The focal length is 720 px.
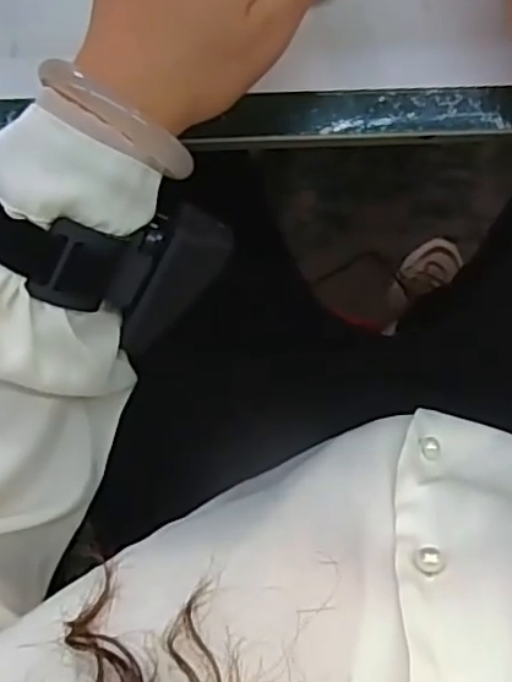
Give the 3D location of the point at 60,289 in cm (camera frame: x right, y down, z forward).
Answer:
(-7.7, -2.1, 29.2)

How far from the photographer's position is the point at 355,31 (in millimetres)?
334

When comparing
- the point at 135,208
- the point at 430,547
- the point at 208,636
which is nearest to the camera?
the point at 208,636

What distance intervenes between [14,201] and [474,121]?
0.21 metres

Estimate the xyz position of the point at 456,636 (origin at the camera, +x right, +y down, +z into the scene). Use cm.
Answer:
(6.2, 9.0, 22.5)

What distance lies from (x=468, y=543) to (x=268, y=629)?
8.6cm

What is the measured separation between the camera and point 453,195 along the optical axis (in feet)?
3.31

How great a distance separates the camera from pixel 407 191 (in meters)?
1.02

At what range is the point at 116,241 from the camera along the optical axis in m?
0.29

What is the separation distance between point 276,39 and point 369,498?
0.18m

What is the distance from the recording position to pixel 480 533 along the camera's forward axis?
259 mm

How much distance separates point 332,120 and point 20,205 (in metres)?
0.15

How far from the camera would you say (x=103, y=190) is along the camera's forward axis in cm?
27.8

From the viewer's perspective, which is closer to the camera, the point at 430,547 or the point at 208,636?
the point at 208,636

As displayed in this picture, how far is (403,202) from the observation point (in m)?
1.03

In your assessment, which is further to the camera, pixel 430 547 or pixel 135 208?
pixel 135 208

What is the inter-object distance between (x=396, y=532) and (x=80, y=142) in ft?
0.61

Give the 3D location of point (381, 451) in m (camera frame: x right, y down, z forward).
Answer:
(0.055, 0.047, 0.311)

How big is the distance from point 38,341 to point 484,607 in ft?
0.62

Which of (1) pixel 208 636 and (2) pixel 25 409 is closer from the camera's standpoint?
(1) pixel 208 636

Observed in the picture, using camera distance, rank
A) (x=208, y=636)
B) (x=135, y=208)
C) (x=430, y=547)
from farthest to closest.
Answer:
(x=135, y=208) → (x=430, y=547) → (x=208, y=636)

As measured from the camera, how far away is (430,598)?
0.23 metres

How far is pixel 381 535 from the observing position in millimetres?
266
